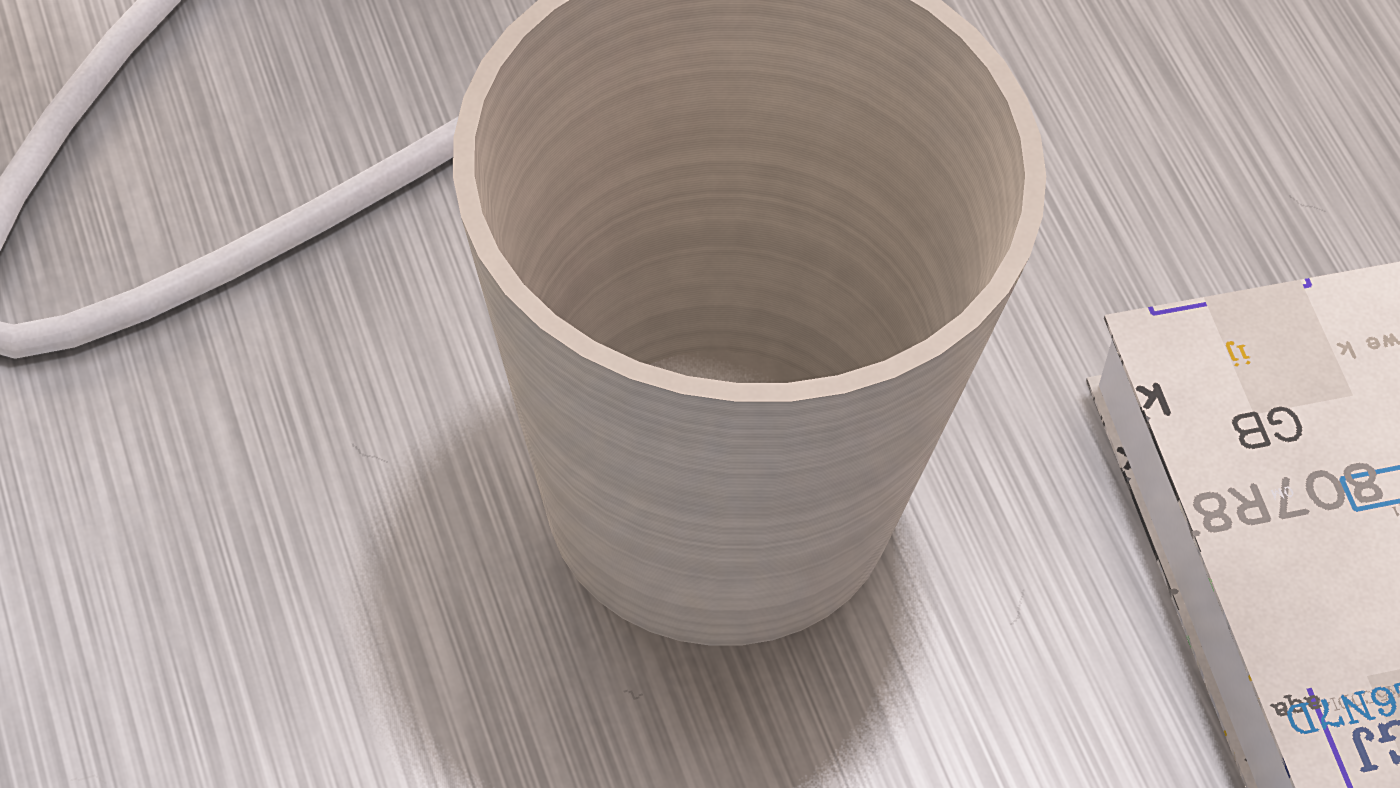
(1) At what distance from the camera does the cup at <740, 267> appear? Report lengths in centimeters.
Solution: About 45.0 centimetres.
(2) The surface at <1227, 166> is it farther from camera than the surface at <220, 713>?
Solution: Yep.
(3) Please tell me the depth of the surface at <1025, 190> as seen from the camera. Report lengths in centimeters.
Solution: About 37.8 centimetres.
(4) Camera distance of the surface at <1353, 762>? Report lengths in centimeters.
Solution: About 40.8 centimetres.
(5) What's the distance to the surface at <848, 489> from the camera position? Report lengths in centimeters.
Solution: About 39.0 centimetres.
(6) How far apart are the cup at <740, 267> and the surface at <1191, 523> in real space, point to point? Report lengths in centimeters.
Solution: About 8.5 centimetres.
